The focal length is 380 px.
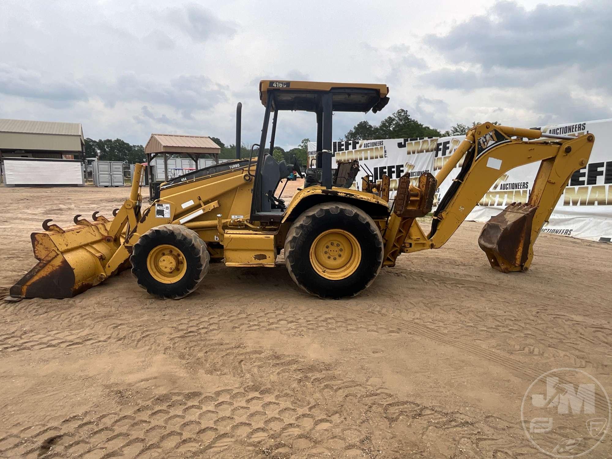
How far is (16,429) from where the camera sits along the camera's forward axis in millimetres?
2371

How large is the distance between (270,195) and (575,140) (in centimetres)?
428

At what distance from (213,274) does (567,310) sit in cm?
452

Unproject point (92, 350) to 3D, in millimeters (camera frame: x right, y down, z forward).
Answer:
(-1879, 1064, 3385)

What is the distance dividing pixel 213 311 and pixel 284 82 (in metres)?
2.76

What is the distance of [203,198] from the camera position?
16.9 ft

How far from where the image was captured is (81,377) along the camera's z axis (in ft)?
9.67

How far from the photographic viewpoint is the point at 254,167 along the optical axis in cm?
515

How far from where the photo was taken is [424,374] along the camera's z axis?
304cm

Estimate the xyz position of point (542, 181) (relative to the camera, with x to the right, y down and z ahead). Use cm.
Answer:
(342, -70, 555)

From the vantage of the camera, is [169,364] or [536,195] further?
[536,195]

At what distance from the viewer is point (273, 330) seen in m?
3.80

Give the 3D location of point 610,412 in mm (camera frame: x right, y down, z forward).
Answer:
(2057, 1238, 2590)

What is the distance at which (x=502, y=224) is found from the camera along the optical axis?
574cm

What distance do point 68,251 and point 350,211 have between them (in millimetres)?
3422

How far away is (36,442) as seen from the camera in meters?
2.26

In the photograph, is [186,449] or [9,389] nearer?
[186,449]

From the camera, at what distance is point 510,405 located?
2658mm

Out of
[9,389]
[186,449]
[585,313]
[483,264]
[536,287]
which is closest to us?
[186,449]

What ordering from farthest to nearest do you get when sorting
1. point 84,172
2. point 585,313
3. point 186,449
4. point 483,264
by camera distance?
point 84,172, point 483,264, point 585,313, point 186,449

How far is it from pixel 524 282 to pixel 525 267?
0.56 meters

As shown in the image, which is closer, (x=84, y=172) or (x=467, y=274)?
(x=467, y=274)

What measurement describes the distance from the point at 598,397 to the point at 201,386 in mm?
2873
